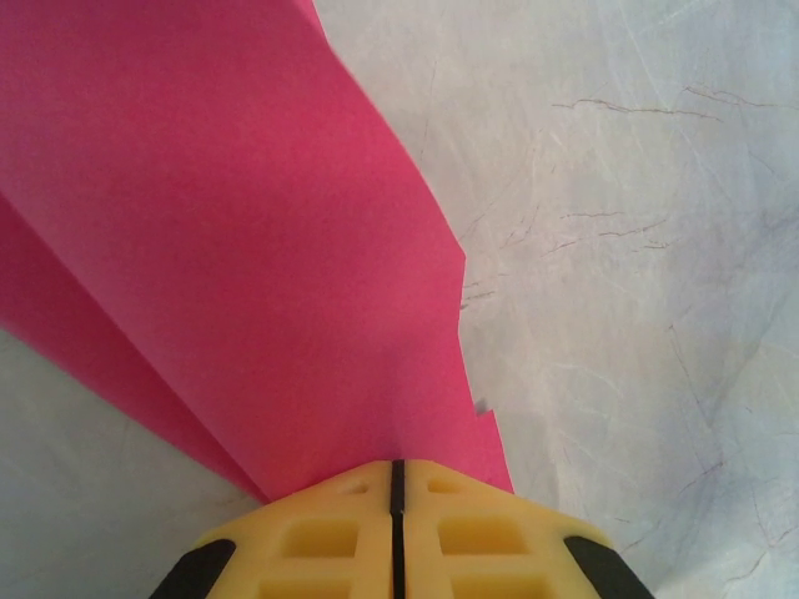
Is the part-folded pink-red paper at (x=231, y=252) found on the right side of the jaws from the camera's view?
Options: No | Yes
No
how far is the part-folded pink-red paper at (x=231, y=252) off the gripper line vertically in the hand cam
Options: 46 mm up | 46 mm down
46 mm up
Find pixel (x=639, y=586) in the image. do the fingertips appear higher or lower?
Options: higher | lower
higher
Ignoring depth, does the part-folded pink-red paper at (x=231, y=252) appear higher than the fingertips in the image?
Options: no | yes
yes
